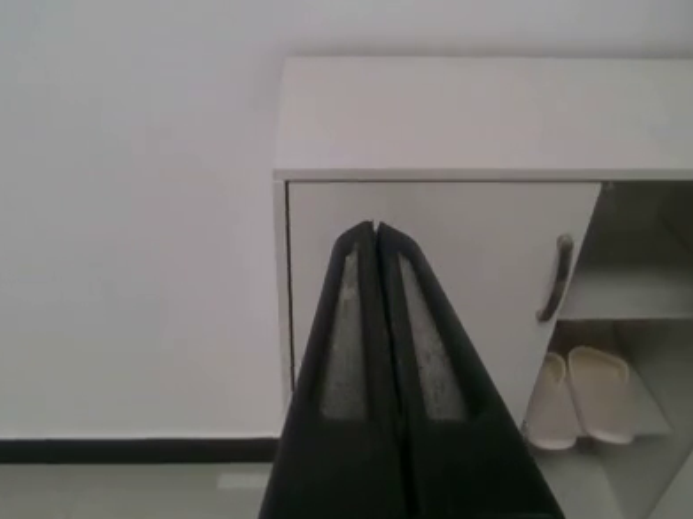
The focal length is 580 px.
> Using depth, how far is the white slippers at x=592, y=392 from the door at x=490, y=278?
a. 77.4 cm b. 36.2 cm
b.
> Which is nearest the camera out of the shelf at x=658, y=287 and the white slippers at x=592, y=392?
a. the shelf b. the white slippers
a.
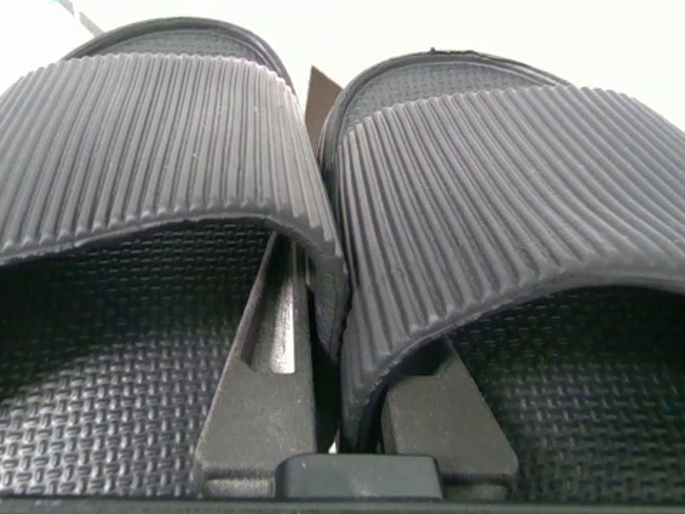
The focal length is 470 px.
> Using depth, how far is point x=191, y=43 from point x=318, y=20?
a. 201.0 cm b. 98.4 cm c. 23.6 cm d. 48.1 cm
c.
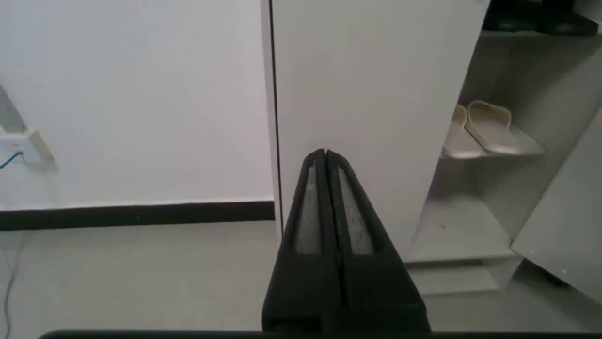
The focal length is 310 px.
> Using depth, how far is point x=102, y=148 from point x=23, y=191?
a. 24.7 cm b. 11.7 cm
a.
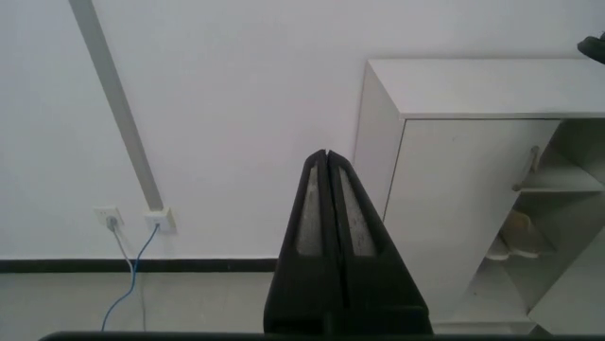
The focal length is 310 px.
> Using depth, how far is point x=454, y=235 from the shelf at x=558, y=188?
a. 23.7 cm b. 41.2 cm c. 13.6 cm
a.
